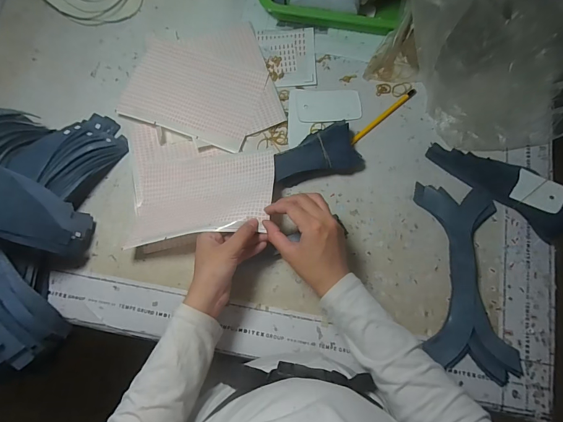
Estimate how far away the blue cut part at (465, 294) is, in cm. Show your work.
Endpoints: (478, 189), (491, 379)
Actual size ≈ 26.3 cm
Apparent size = sqrt((491 - 478)^2 + (379 - 189)^2) = 190 px
Focal length ≈ 340 px
Distance = focal length * actual size / apparent size = 340 * 26.3 / 190 = 47.1 cm
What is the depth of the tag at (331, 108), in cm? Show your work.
Endpoints: (295, 106), (361, 106)
Actual size ≈ 10.6 cm
Apparent size = 361 - 295 = 66 px
Distance = focal length * actual size / apparent size = 340 * 10.6 / 66 = 54.6 cm
